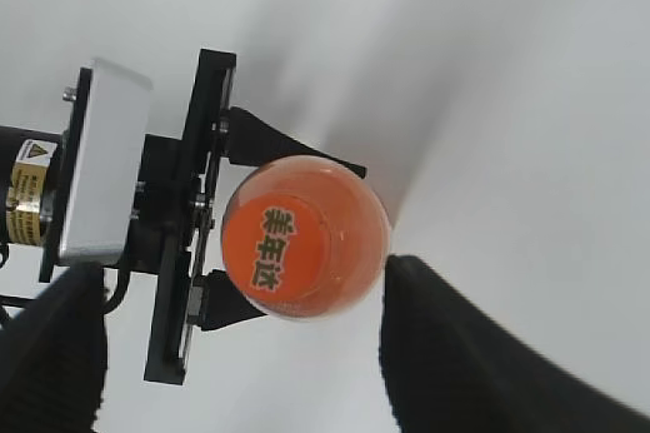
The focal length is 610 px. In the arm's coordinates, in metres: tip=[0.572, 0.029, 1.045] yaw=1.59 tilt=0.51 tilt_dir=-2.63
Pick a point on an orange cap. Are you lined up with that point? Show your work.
Orange cap: at (276, 238)
Spot straight below the gripper: (286, 275)
Error right in the image ≈ -0.003 m
Error up in the image ≈ 0.010 m
Image right, in the arm's axes = (cos(yaw), sin(yaw)) = (cos(1.59), sin(1.59)) = (-0.019, 1.000)
Image up, in the arm's axes = (-sin(yaw), cos(yaw)) = (-1.000, -0.019)
Move = error right × image right + error up × image up = -0.003 × (-0.019, 1.000) + 0.010 × (-1.000, -0.019) = (-0.010, -0.003) m
Goal = tip + move = (0.572, 0.029) + (-0.010, -0.003) = (0.562, 0.026) m
Distance to move = √((-0.010)² + (-0.003)²) = 0.010 m
Lined up (within 0.02 m)? 0.010 < 0.02, so yes
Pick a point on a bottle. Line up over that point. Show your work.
Bottle: at (304, 224)
Spot straight below the gripper: (286, 275)
Error right in the image ≈ 0.004 m
Error up in the image ≈ 0.013 m
Image right, in the arm's axes = (cos(yaw), sin(yaw)) = (cos(1.59), sin(1.59)) = (-0.019, 1.000)
Image up, in the arm's axes = (-sin(yaw), cos(yaw)) = (-1.000, -0.019)
Move = error right × image right + error up × image up = 0.004 × (-0.019, 1.000) + 0.013 × (-1.000, -0.019) = (-0.013, 0.004) m
Goal = tip + move = (0.572, 0.029) + (-0.013, 0.004) = (0.559, 0.033) m
Distance to move = √((-0.013)² + 0.004²) = 0.014 m
Lined up already (within 0.02 m)? 0.014 < 0.02, so yes
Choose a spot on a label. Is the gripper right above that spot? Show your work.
Label: at (29, 172)
Spot straight below the gripper: (286, 275)
Error right in the image ≈ -0.132 m
Error up in the image ≈ 0.032 m
Image right, in the arm's axes = (cos(yaw), sin(yaw)) = (cos(1.59), sin(1.59)) = (-0.019, 1.000)
Image up, in the arm's axes = (-sin(yaw), cos(yaw)) = (-1.000, -0.019)
Move = error right × image right + error up × image up = -0.132 × (-0.019, 1.000) + 0.032 × (-1.000, -0.019) = (-0.029, -0.133) m
Goal = tip + move = (0.572, 0.029) + (-0.029, -0.133) = (0.543, -0.104) m
Distance to move = √((-0.029)² + (-0.133)²) = 0.136 m
Lined up (within 0.02 m)? 0.136 ≥ 0.02, so no
